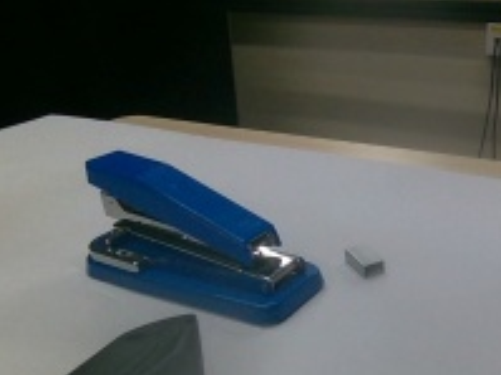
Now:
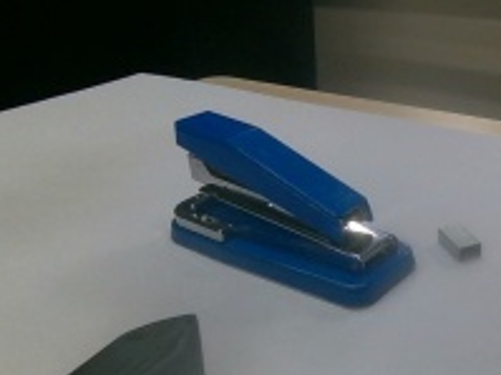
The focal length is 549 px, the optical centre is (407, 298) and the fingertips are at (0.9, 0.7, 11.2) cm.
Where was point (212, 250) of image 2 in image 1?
[128, 281]
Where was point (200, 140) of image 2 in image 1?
[112, 178]
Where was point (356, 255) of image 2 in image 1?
[266, 277]
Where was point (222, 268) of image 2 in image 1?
[138, 297]
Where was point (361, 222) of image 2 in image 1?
[269, 247]
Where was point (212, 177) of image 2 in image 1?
[126, 213]
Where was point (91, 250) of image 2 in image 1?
[4, 289]
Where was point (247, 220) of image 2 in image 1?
[162, 251]
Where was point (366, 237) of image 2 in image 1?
[275, 261]
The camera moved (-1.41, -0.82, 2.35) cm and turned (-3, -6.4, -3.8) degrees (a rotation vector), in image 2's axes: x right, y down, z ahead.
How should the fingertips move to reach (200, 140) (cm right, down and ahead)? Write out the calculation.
Same point in image 1: (112, 178)
Lens distortion: small
Without the rotation = (112, 178) rotated by (3, 6.4, 3.8) degrees = (193, 138)
Disparity in x = 193 - 200 = -7 px, too small to triangulate
Depth by eye ≈ 26.7 cm
Right of the camera = (x - centre x) · depth / focal length = (200 - 407) · 26.7 / 549 = -10.1 cm
Down from the camera = (y - centre y) · depth / focal length = (140 - 298) · 26.7 / 549 = -7.7 cm
Offset = (right, down, depth) - fingertips = (-10.1, -7.7, 26.7) - (0.9, 0.7, 11.2) = (-11.0, -8.4, 15.5) cm
If I closed now, would that point be between the fingertips? no
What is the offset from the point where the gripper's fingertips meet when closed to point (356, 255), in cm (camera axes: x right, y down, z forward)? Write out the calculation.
Same point in image 1: (266, 277)
Lens distortion: small
Without the rotation = (266, 277) rotated by (3, 6.4, 3.8) degrees = (332, 242)
Disparity in x = 332 - 356 = -24 px
Pixels from centre = 332 - 407 = -75 px
Depth = (focal length · move right - pixels from centre · move ahead) / disparity = (549 · (-1.41) - (-75) · 2.35) / (-24) = (-774.09 - (-176.25)) / (-24) = -597.84 / (-24) = 24.9 cm
Right of the camera = (x - centre x) · depth / focal length = (356 - 407) · 24.9 / 549 = -2.3 cm
Down from the camera = (y - centre y) · depth / focal length = (255 - 298) · 24.9 / 549 = -2.0 cm
Offset = (right, down, depth) - fingertips = (-2.3, -2.0, 24.9) - (0.9, 0.7, 11.2) = (-3.2, -2.7, 13.7) cm
If I closed now, would that point be between the fingertips? no
